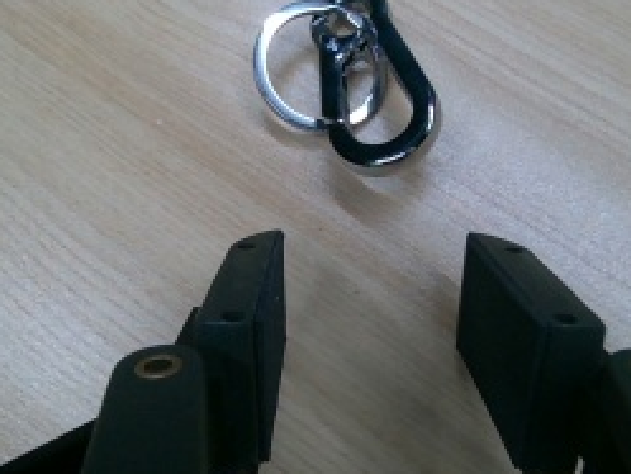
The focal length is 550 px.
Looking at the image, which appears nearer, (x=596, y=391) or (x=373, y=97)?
(x=596, y=391)

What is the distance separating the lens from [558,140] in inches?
4.70

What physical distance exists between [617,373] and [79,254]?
104 mm

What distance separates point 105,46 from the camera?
0.443ft

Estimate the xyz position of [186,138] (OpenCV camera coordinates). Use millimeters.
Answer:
(-29, -22, 126)

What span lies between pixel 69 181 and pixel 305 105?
56 mm

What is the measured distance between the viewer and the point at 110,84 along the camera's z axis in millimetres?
132

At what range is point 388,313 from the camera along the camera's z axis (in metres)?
0.111

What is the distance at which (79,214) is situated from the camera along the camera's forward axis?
122mm

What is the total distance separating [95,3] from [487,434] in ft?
0.441

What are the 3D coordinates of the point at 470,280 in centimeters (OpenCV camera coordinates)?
(2.6, 0.7, 9.1)

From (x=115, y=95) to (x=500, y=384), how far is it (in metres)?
0.105

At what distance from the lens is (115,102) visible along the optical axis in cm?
13.0

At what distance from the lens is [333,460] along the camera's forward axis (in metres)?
0.104

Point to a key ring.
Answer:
(350, 74)

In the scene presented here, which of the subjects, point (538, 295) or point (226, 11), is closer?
point (538, 295)

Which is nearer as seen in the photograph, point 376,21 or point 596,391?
point 596,391

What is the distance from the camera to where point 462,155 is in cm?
12.0
